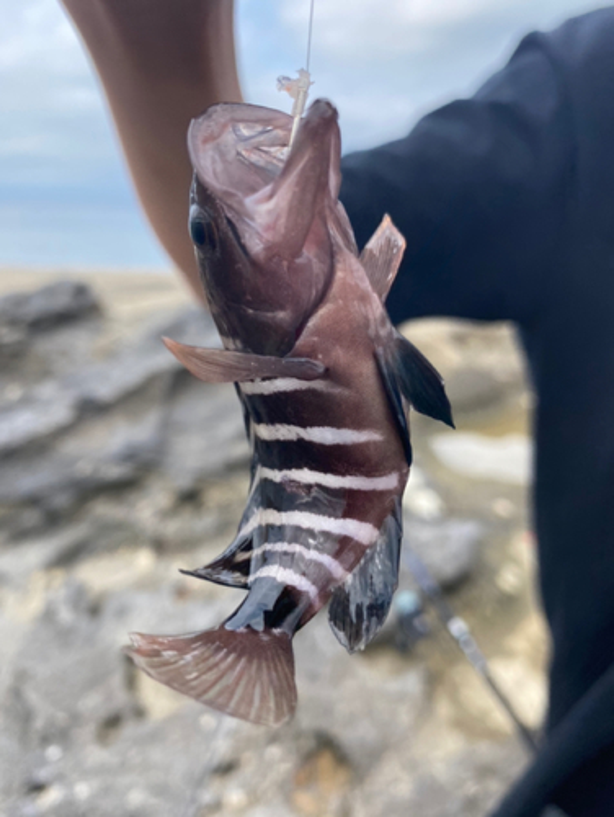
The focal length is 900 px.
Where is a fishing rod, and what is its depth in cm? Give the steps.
Pixel: (464, 639)
Edge pixels: (404, 543), (536, 752)
Size in pixels = sqrt((536 - 404)^2 + (752 - 543)^2) = 247 px
Actual size: about 45.0 cm
Depth = focal length * actual size / size in pixels = 900 * 45.0 / 247 = 164.0 cm
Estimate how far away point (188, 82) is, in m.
0.75
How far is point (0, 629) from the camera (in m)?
1.64
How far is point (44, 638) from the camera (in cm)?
160.3
